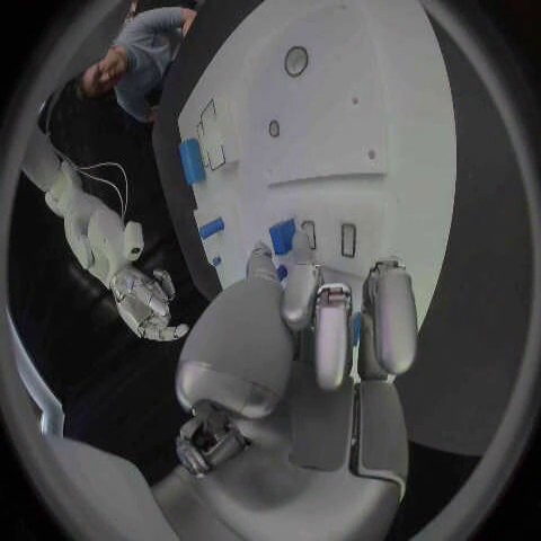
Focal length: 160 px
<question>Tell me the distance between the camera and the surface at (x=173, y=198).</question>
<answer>approximately 37.0 cm</answer>
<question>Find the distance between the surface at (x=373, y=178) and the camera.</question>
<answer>approximately 8.7 cm</answer>
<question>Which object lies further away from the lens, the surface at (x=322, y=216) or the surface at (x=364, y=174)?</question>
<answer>the surface at (x=322, y=216)</answer>
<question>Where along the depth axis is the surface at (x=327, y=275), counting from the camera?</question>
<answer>approximately 14.8 cm</answer>
